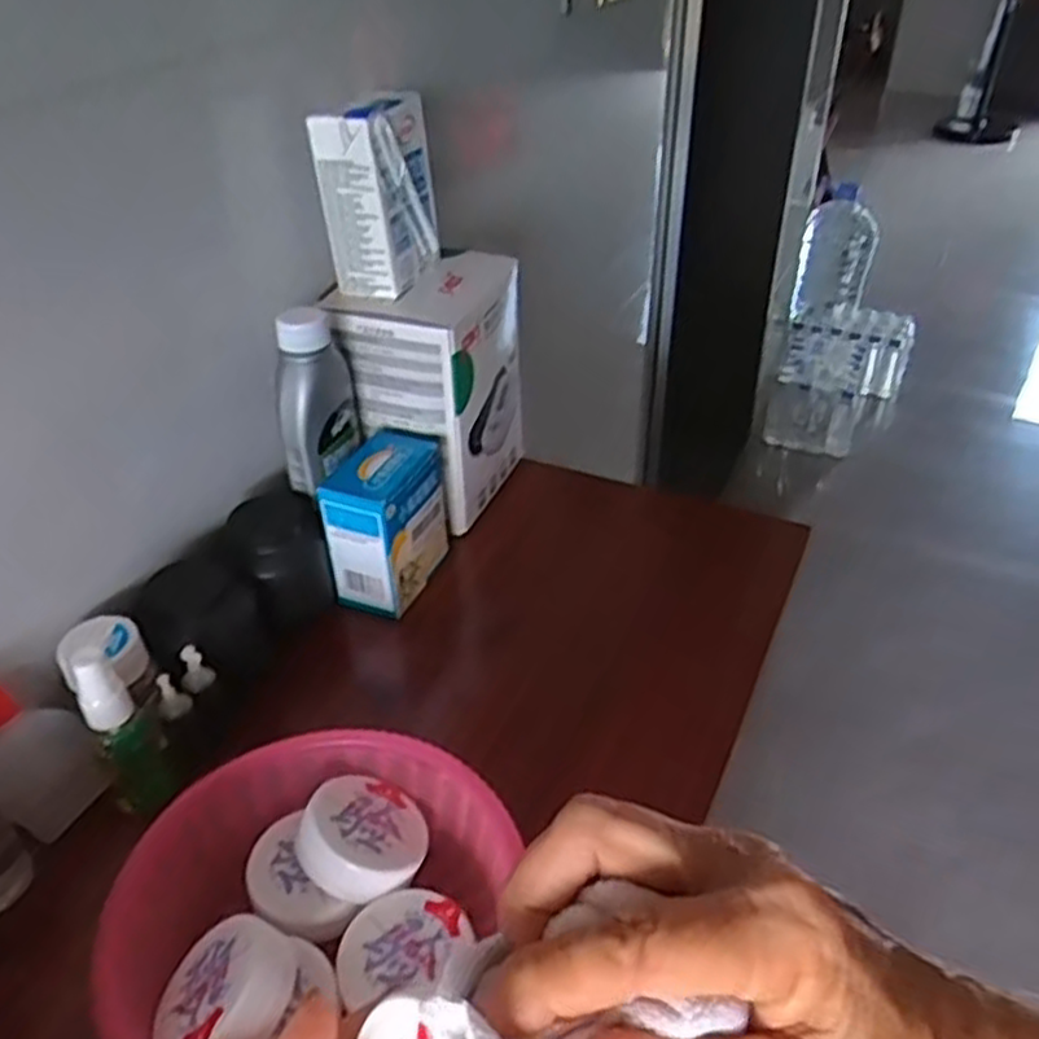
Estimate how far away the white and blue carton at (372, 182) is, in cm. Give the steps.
Edges: (361, 102), (394, 300)
True size ~ 12.4 cm
Apparent size = sqrt((394 - 361)**2 + (300 - 102)**2) = 201 px
Focal length ~ 900 px
Depth = focal length * true size / apparent size = 900 * 12.4 / 201 = 55.5 cm
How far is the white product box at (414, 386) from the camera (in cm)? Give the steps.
Edges: (455, 254), (455, 537)
True size ~ 19.8 cm
Apparent size = 537 - 254 = 283 px
Depth = focal length * true size / apparent size = 900 * 19.8 / 283 = 63.0 cm
